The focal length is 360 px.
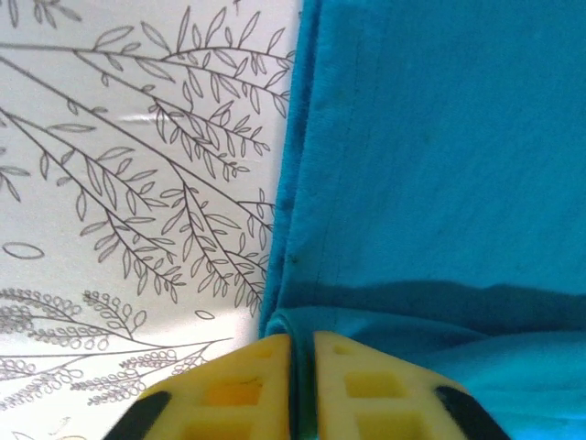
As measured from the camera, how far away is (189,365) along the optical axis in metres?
0.107

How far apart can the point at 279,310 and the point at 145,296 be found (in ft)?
0.125

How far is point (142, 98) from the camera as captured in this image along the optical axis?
0.273 ft

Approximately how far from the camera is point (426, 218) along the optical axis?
11.7 cm

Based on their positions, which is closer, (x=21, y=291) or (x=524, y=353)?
(x=21, y=291)

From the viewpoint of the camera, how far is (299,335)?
0.316 feet

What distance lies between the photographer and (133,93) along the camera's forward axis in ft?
0.270

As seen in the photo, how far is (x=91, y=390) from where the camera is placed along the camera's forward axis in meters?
0.099

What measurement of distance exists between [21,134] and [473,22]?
120 millimetres

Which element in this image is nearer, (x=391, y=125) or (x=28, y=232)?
(x=28, y=232)

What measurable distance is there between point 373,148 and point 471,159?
1.44 inches

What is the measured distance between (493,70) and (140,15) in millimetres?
100

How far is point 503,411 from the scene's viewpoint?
14.0cm

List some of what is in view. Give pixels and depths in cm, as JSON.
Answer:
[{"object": "shirt", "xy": [439, 137], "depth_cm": 11.0}]

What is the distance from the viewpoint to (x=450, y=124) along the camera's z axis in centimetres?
11.0

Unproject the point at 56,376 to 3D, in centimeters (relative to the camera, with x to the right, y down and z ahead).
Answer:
(-6.4, 4.2, 9.5)

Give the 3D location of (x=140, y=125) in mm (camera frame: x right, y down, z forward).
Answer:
(-37, -23, 85)
